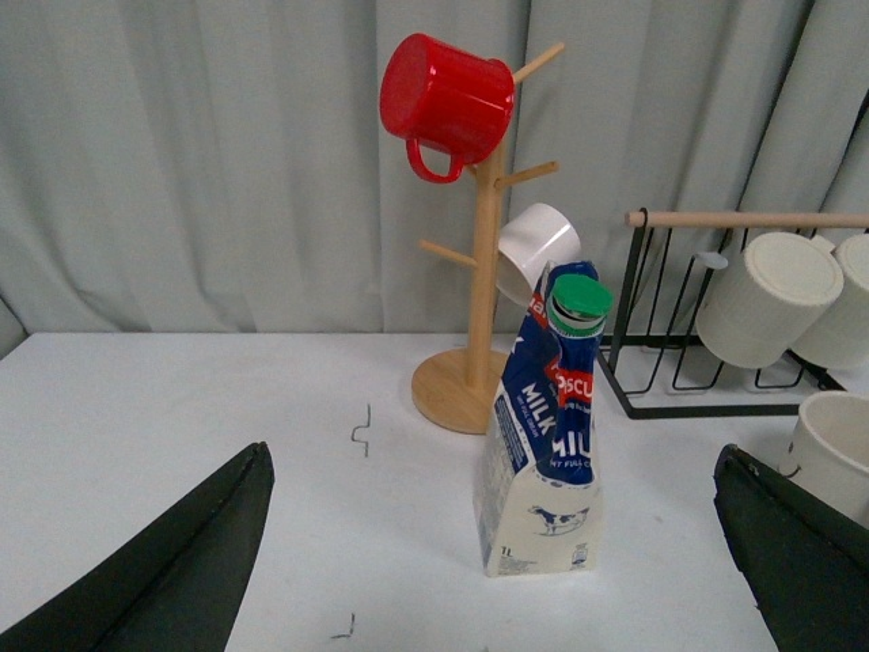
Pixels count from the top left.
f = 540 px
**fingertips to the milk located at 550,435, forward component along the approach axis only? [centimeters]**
Approx. 16.3 cm.

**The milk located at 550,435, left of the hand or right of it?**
Right.

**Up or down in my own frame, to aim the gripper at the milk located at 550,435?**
Down.

